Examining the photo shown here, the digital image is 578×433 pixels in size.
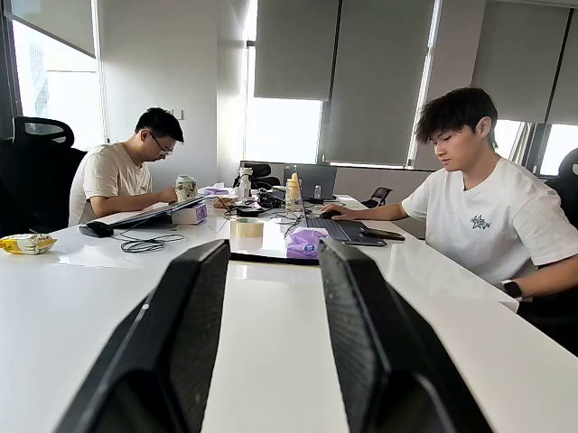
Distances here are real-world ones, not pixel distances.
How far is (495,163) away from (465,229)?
212mm

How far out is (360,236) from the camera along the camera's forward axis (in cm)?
91.0

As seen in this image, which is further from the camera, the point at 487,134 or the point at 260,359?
the point at 487,134

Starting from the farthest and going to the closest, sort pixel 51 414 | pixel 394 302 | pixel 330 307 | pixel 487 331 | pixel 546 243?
1. pixel 546 243
2. pixel 487 331
3. pixel 51 414
4. pixel 330 307
5. pixel 394 302

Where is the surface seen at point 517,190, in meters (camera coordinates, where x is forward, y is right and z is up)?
(0.769, 0.658, 0.116)

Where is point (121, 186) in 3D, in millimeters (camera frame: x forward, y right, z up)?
(1185, -698, 197)

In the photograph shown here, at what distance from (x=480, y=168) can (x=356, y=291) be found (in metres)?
0.988

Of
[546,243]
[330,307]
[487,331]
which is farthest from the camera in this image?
[546,243]

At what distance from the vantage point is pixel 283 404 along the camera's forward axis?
283mm

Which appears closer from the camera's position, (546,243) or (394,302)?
(394,302)

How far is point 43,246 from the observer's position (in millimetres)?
637

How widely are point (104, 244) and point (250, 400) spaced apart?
0.631 metres

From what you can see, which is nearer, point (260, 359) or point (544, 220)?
point (260, 359)

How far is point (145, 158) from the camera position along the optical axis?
1250 mm

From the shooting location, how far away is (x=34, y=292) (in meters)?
0.462

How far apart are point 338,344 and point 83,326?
1.449ft

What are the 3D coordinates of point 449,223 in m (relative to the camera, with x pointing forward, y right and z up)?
(0.933, 0.563, 0.029)

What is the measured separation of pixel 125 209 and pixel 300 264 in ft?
2.730

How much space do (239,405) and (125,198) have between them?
1.076 metres

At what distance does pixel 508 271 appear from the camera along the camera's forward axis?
0.816m

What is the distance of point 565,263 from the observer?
2.247ft

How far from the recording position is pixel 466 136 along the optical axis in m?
0.796

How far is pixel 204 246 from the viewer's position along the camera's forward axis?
0.288 ft
